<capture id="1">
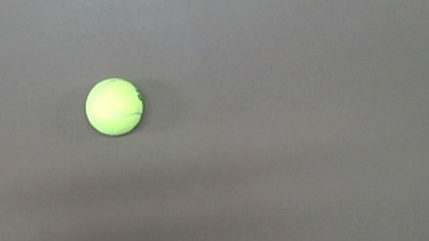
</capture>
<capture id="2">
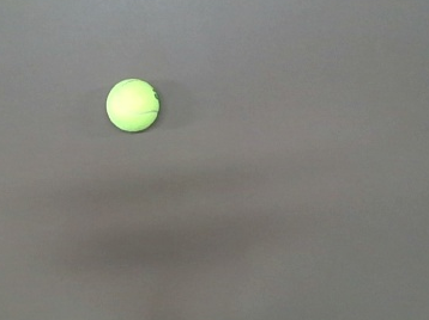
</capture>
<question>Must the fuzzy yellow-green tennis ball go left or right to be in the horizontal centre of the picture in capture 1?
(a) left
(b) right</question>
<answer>(b) right</answer>
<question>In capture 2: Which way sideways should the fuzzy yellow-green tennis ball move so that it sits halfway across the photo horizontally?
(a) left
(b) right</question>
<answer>(b) right</answer>
